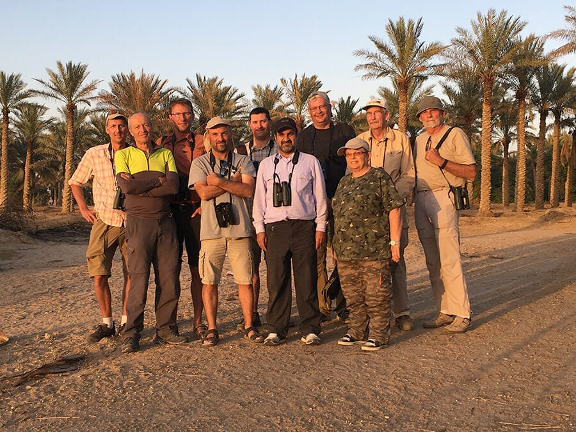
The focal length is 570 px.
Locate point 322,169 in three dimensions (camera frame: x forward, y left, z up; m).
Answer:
(6.11, -0.37, 0.50)

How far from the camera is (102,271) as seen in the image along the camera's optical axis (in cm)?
587

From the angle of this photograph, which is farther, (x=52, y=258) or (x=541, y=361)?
(x=52, y=258)

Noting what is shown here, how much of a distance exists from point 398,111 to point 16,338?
34.1 meters

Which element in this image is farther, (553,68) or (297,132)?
(553,68)

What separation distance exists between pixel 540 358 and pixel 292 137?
3009 mm

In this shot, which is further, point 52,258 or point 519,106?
point 519,106

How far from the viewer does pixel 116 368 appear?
4.80 meters

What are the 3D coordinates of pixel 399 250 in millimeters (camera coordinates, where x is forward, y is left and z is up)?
(5562, -1089, -337)

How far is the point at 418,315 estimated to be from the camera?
22.4 feet

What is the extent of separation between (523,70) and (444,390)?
1212 inches

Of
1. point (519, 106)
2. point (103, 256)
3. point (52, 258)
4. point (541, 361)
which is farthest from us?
point (519, 106)

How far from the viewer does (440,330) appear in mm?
5969

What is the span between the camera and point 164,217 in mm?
5609

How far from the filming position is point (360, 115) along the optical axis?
37188mm

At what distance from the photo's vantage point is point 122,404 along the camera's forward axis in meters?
3.97

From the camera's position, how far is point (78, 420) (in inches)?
146

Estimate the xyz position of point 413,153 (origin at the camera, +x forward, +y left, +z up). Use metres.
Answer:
(6.32, -1.39, 0.70)

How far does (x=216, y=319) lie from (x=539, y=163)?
3477 centimetres

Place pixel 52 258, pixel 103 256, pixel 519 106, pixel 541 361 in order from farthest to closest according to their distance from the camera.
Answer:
pixel 519 106
pixel 52 258
pixel 103 256
pixel 541 361

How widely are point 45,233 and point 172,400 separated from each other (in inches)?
906

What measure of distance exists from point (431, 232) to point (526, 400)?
2.49m

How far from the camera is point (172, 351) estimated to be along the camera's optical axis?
5285 millimetres
